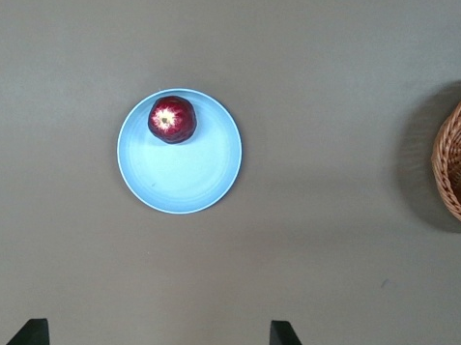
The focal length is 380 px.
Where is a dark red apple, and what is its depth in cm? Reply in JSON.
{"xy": [172, 120], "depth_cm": 53.0}
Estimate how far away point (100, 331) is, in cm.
69.4
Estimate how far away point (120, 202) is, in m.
0.64
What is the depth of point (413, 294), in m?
0.65
